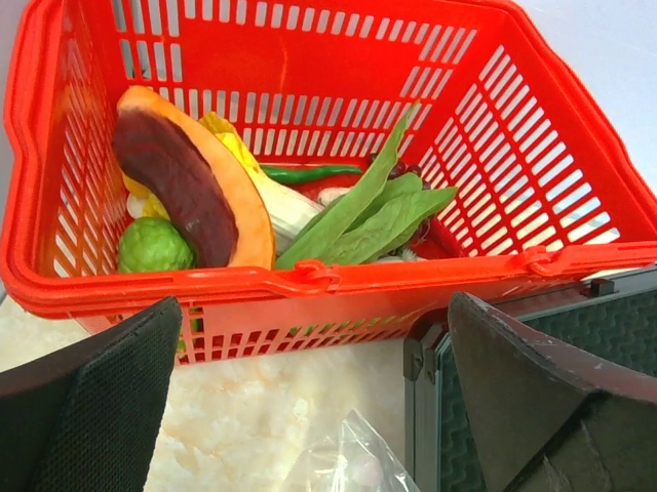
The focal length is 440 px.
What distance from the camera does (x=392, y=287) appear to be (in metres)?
0.265

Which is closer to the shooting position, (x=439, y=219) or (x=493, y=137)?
(x=493, y=137)

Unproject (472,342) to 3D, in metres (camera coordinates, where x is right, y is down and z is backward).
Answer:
(0.040, 0.027, -0.125)

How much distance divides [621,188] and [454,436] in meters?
0.240

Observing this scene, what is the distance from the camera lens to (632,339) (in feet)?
1.338

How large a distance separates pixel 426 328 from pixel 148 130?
0.312m

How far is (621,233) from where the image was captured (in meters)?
0.362

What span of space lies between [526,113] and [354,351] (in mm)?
302

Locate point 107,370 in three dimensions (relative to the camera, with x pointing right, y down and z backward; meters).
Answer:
(-0.047, 0.027, -0.093)

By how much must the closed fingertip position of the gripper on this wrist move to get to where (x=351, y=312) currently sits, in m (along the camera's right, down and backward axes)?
(0.022, 0.032, -0.197)

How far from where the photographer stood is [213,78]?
45.6cm

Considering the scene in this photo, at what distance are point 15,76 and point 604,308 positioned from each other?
0.457 meters

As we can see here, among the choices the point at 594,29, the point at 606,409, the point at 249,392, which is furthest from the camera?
the point at 594,29

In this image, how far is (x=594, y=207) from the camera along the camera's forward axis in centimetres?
39.2

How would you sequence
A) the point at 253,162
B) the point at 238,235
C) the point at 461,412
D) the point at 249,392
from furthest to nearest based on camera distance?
the point at 253,162 → the point at 249,392 → the point at 238,235 → the point at 461,412

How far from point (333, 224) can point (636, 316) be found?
284 mm

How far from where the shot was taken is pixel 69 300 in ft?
0.629

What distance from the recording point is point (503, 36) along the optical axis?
0.477m

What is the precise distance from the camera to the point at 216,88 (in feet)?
1.529

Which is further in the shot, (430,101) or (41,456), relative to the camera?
(430,101)

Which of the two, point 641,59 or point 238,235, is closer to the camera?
point 238,235

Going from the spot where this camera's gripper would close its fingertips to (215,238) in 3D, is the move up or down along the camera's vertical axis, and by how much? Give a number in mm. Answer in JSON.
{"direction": "up", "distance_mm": 26}

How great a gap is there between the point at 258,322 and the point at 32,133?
0.182m

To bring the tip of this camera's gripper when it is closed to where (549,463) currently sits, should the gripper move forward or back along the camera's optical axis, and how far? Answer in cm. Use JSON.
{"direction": "back", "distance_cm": 6.4}

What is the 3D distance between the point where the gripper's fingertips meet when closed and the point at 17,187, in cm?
16.9

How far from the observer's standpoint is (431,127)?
57.9 centimetres

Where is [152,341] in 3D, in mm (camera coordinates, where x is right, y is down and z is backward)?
(-48, 26, -119)
